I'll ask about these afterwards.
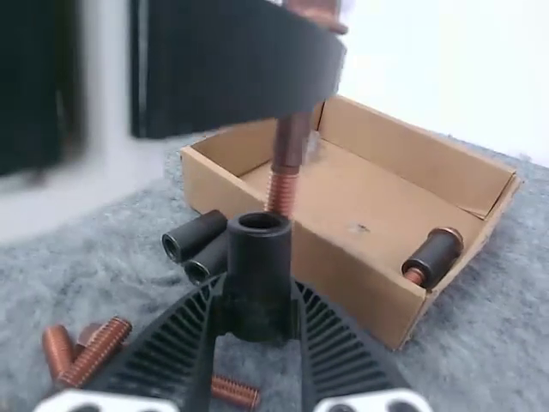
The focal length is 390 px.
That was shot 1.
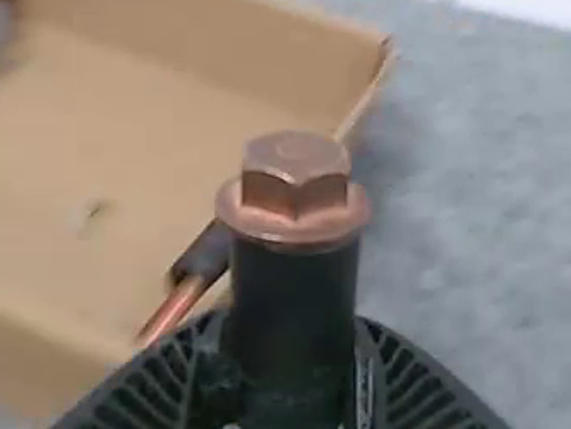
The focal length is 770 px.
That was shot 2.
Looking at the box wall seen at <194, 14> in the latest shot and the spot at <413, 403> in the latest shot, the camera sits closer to the spot at <413, 403> in the latest shot.
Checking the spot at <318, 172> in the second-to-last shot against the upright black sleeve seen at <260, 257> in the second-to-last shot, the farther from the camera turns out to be the spot at <318, 172> in the second-to-last shot.
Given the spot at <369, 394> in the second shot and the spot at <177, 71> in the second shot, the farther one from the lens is the spot at <177, 71> in the second shot.
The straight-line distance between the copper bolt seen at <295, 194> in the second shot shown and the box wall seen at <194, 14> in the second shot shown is 0.197 meters.
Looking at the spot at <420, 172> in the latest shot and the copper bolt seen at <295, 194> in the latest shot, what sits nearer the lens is the copper bolt seen at <295, 194> in the latest shot.
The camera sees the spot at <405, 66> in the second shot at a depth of 0.327 meters.
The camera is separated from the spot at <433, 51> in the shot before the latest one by 0.366 meters.
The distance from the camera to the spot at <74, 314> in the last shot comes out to 0.211 meters.
